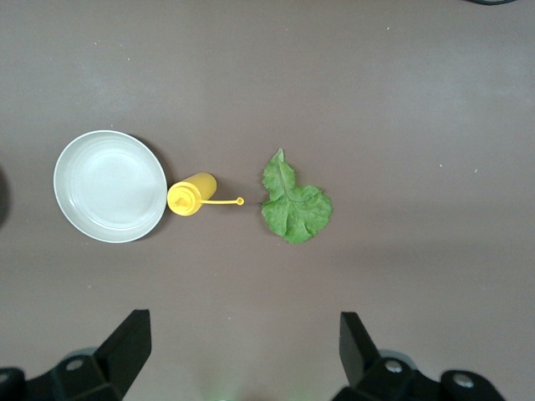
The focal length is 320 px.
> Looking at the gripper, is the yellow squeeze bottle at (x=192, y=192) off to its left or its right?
left
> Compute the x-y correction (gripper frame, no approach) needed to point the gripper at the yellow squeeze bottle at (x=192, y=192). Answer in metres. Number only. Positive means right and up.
[-0.090, 0.040]
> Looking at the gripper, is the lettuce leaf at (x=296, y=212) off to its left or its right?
right
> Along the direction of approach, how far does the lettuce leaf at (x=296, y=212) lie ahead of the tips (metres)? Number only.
0.418
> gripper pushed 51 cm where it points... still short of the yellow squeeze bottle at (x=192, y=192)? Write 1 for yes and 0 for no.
0
